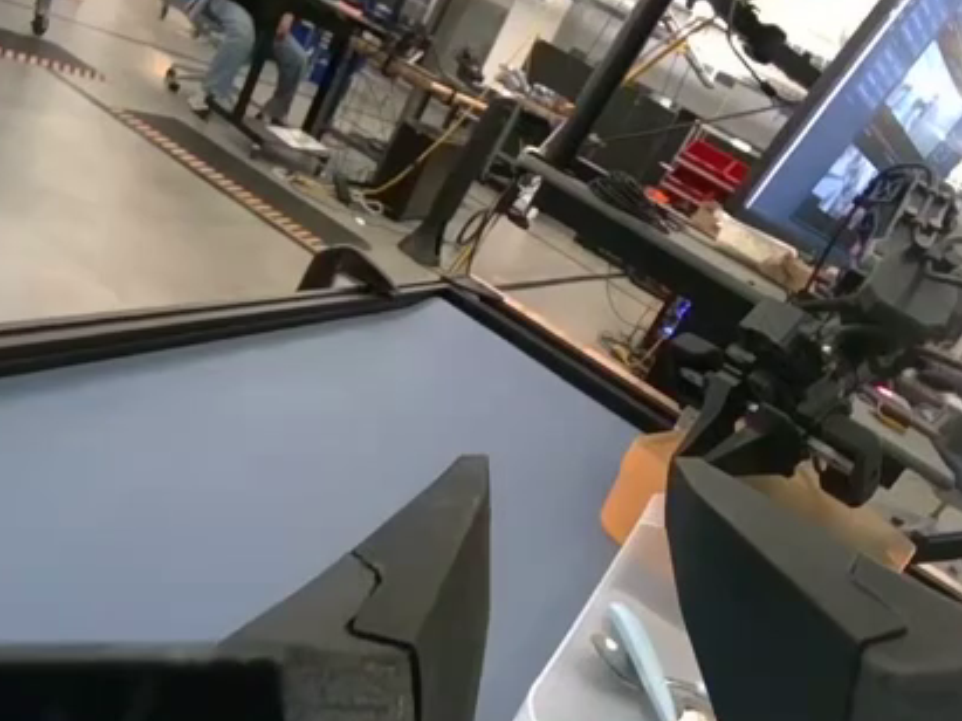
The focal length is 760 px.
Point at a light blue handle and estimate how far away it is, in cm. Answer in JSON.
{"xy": [630, 633], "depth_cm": 40.1}
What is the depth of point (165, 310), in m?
0.476
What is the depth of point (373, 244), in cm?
303.7
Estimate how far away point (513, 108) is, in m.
3.059
